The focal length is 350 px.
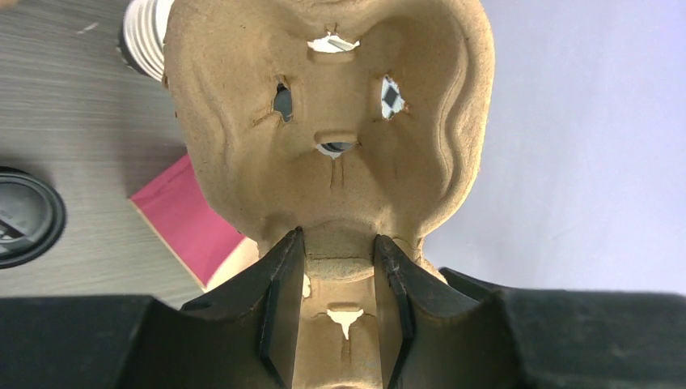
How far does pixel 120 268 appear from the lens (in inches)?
17.97

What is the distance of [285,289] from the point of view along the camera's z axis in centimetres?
9.9

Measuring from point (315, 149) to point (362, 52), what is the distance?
0.159 ft

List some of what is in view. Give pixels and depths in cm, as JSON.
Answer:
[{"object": "brown moulded-pulp cup carrier", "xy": [323, 121], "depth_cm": 15.6}]

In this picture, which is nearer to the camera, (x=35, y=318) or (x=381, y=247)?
(x=35, y=318)

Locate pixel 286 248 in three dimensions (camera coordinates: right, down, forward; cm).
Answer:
(-1.9, 1.8, 12.0)

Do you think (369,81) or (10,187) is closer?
(369,81)

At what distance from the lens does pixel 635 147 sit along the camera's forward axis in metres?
0.60

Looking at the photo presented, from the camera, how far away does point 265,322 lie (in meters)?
0.08

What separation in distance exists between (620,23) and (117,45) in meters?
0.78

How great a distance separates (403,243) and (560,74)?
71.1 cm

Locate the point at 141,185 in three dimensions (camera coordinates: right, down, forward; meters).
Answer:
(-0.263, -0.014, 0.452)

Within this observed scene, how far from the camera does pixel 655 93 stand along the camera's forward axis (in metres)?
0.57

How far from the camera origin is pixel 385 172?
148 millimetres

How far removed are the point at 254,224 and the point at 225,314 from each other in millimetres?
80

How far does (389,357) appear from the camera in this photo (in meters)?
0.10

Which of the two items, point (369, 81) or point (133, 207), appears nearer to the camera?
point (369, 81)

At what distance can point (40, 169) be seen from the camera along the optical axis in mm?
380
